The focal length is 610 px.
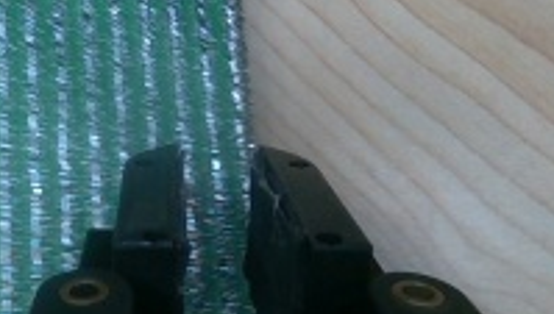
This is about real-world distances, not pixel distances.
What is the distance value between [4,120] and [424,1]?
0.109m

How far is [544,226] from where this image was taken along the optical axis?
158 mm

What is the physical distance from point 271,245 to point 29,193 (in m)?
0.061

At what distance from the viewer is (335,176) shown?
148mm

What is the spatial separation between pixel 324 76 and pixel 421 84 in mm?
24

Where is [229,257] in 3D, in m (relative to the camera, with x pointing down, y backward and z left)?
(0.020, -0.120, 0.010)

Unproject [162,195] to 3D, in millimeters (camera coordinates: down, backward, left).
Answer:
(6, -87, 17)

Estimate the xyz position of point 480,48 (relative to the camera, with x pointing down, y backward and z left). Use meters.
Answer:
(-0.027, -0.165, -0.049)

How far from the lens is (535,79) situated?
0.547 feet

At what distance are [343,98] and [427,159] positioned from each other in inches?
0.97

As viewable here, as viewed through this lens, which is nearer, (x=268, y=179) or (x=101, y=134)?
(x=268, y=179)

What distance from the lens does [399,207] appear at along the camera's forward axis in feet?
0.492

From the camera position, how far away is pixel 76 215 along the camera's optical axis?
11.6 cm

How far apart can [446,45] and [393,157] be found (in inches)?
1.30

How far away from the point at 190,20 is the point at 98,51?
23 mm

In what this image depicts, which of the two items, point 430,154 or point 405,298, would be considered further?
point 430,154

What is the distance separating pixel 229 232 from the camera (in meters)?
0.122

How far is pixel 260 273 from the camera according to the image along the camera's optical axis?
0.095m

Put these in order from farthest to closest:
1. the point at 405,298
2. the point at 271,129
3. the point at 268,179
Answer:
the point at 271,129 → the point at 268,179 → the point at 405,298

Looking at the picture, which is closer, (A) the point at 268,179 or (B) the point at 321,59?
(A) the point at 268,179

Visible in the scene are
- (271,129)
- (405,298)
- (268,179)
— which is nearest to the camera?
(405,298)

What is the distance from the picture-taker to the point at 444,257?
0.150 m

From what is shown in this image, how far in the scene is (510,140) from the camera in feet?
0.528
